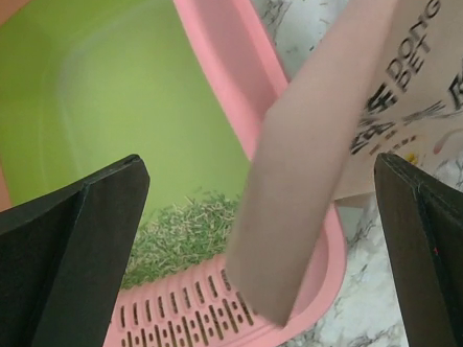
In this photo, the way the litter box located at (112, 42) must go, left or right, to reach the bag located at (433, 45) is right.
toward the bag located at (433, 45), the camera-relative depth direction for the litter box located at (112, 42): closer
